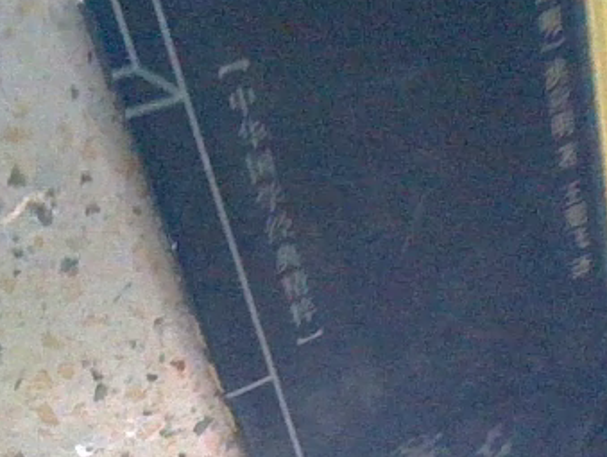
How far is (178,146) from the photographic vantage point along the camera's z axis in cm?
10.6

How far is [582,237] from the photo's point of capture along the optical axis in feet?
0.459

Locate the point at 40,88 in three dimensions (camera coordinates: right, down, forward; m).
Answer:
(-0.038, -0.020, 0.105)

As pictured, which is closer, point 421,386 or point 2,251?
point 2,251

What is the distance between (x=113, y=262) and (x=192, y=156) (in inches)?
0.89

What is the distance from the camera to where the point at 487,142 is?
12.8 centimetres

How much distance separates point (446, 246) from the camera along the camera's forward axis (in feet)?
0.422

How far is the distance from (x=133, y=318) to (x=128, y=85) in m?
0.039

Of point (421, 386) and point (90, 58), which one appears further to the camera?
point (421, 386)

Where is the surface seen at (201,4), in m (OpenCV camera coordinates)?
(-0.015, -0.032, 0.104)

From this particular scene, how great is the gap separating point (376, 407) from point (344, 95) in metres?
0.058

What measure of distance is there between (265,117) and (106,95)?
0.024 metres

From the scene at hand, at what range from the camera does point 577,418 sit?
0.150 meters

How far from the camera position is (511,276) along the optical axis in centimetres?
13.6

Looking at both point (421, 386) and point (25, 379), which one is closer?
point (25, 379)

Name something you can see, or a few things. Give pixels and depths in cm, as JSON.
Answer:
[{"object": "cover", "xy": [444, 266], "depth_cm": 12.9}]

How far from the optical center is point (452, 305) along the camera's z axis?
132 millimetres

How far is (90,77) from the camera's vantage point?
108 millimetres
